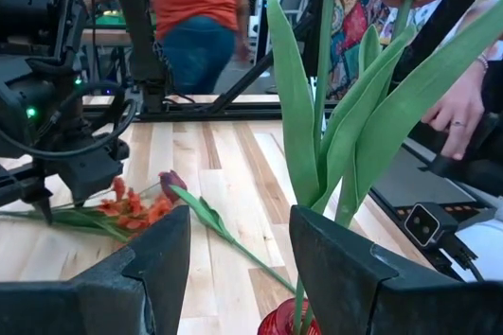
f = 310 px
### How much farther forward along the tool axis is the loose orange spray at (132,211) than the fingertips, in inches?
About 10.1 in.

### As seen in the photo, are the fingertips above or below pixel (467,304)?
Above.

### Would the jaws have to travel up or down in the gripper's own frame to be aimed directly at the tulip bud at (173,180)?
Down.

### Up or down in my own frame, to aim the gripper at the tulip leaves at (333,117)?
Up.

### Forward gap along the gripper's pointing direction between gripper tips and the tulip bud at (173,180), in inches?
About 12.9 in.

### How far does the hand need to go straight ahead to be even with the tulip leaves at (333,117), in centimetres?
About 4.2 cm.

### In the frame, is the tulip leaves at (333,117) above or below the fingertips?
Above.

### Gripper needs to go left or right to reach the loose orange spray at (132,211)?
Left.

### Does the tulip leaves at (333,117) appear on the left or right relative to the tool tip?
Right.

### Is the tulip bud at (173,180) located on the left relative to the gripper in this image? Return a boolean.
True

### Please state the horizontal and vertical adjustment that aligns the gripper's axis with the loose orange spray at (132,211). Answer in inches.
Left 4.5 in / down 5.2 in.

